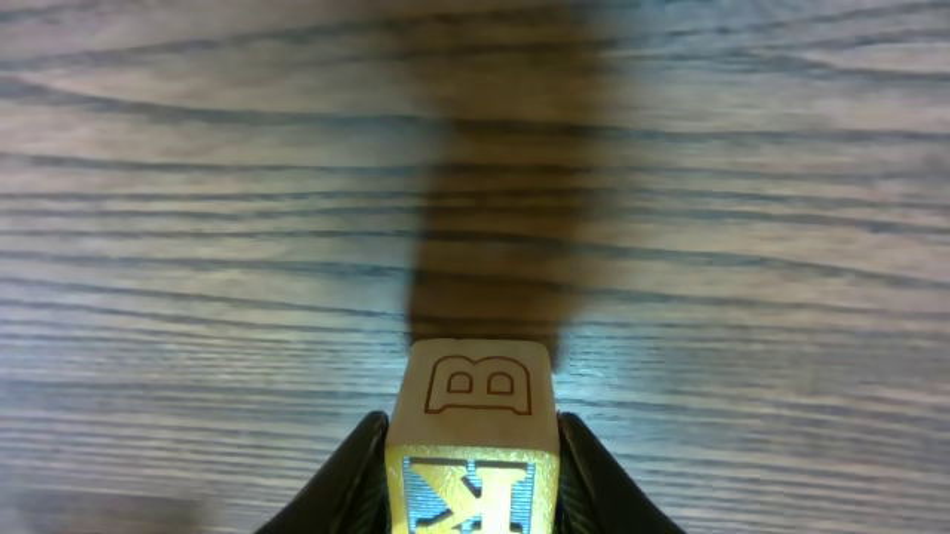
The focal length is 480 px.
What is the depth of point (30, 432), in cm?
13.4
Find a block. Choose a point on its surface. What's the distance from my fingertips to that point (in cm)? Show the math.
Where the fingertips would meet: pixel (469, 441), depth ≈ 9.5 cm
Block: pixel (472, 445), depth ≈ 8.3 cm
Ahead = object depth - fingertip depth = 8.3 - 9.5 = -1.2 cm
Right of the fingertips ≈ 0.1 cm
Down from the fingertips ≈ -0.4 cm
Total distance = √(ahead² + right² + down²) = √((-1.2)² + 0.1² + (-0.4)²) = 1.3 cm
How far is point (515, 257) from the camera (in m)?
0.098
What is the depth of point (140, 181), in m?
0.098
